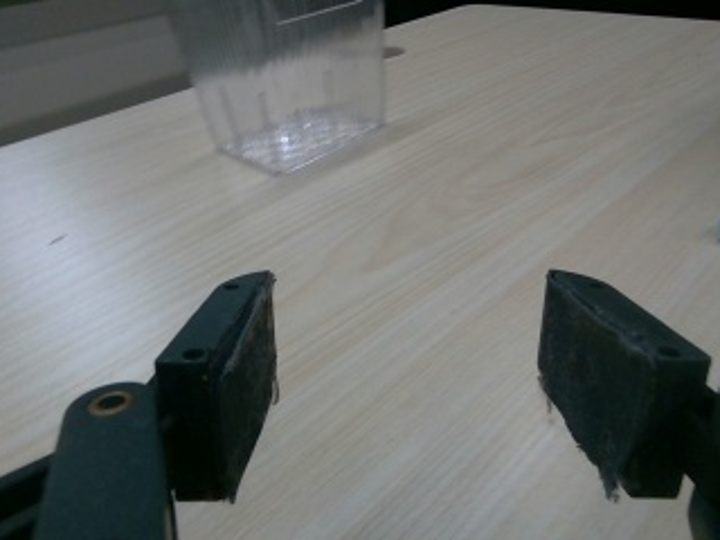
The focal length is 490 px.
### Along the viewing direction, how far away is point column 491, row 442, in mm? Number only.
144

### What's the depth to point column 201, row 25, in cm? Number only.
26.9

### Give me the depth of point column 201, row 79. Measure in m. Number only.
0.300

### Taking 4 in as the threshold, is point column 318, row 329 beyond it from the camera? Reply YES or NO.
YES

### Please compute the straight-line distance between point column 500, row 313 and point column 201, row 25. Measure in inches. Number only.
8.8

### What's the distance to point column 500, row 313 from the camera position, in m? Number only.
0.187

